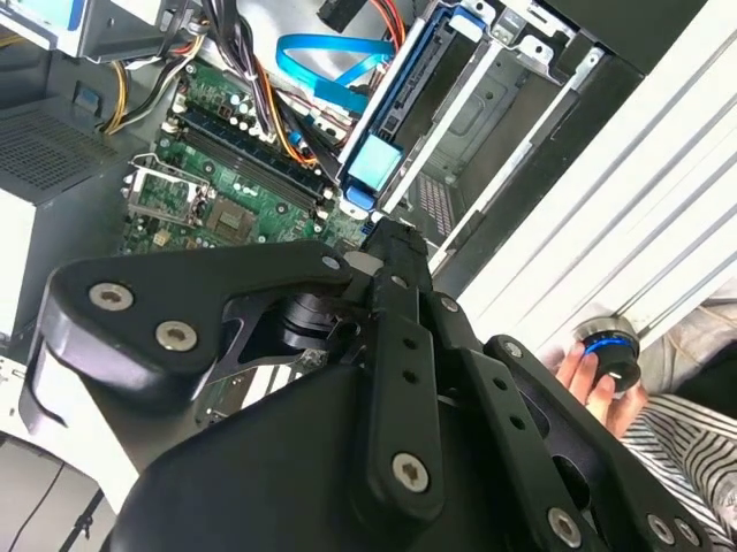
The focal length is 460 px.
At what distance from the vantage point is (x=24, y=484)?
53.34 inches

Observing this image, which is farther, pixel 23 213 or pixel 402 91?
pixel 23 213

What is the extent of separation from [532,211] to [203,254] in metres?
0.202

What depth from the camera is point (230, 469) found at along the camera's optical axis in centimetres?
5.9

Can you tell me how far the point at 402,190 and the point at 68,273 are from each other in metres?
0.214

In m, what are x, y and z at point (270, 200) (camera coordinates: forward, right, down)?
(0.429, -0.090, -0.069)

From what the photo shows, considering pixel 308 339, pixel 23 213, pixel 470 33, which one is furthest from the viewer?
pixel 23 213

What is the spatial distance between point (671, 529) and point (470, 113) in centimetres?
35.8

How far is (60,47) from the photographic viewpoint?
0.238 meters

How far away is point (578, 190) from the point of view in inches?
16.44

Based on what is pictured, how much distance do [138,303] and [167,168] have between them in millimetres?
382

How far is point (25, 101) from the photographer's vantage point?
0.379m

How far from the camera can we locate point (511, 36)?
0.737 ft

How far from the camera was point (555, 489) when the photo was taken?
0.238 ft

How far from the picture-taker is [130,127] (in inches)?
16.22

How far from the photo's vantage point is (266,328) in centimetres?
10.8

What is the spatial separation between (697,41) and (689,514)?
40.1cm

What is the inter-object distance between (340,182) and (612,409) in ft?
1.292

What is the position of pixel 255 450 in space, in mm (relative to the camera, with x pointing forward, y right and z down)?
(63, -15, 25)

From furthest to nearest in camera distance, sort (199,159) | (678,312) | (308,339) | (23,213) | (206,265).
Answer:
1. (678,312)
2. (199,159)
3. (23,213)
4. (308,339)
5. (206,265)

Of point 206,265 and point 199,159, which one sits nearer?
point 206,265

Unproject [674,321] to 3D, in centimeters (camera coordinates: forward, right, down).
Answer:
(47.7, 32.5, 5.0)

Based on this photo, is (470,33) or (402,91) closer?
(470,33)
